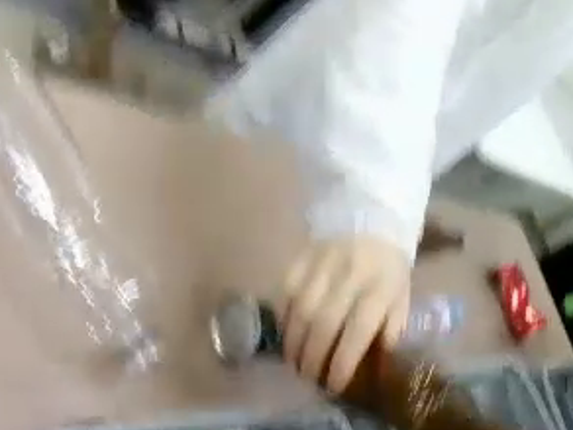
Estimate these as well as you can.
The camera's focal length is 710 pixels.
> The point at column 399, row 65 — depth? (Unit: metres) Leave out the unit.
0.582
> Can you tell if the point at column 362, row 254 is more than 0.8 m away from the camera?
Nope
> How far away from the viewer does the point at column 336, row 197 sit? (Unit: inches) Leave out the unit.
21.2
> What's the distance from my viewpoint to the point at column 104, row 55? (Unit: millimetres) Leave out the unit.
1921
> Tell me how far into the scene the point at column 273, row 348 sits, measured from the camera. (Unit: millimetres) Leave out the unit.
614
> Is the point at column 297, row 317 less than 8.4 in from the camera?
Nope
